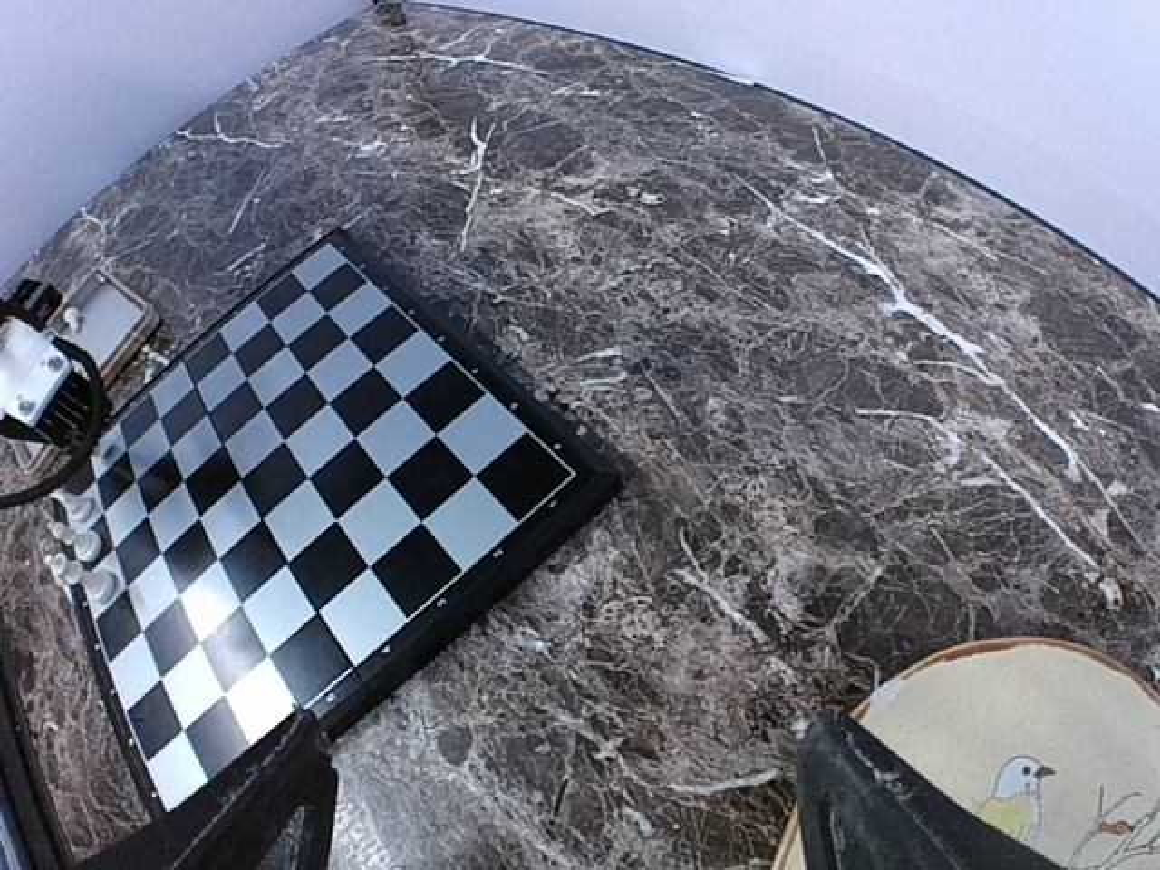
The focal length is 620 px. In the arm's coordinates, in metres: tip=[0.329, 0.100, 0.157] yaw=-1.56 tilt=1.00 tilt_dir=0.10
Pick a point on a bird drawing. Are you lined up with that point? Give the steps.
Bird drawing: pixel (1006, 789)
Spot straight below the gripper: (625, 765)
Gap right in the picture ≈ 0.153 m
Gap up in the picture ≈ -0.033 m
Picture right, in the arm's axes = (cos(yaw), sin(yaw)) = (cos(-1.56), sin(-1.56)) = (0.011, -1.000)
Picture up, in the arm's axes = (-sin(yaw), cos(yaw)) = (1.000, 0.011)
Move = gap right · picture right + gap up · picture up = 0.153 · (0.011, -1.000) + (-0.033) · (1.000, 0.011) = (-0.031, -0.153) m
Goal = tip + move = (0.329, 0.100) + (-0.031, -0.153) = (0.298, -0.053) m
Distance to move = √((-0.031)² + (-0.153)²) = 0.156 m
Lined up (within 0.02 m)? 0.156 ≥ 0.02, so no
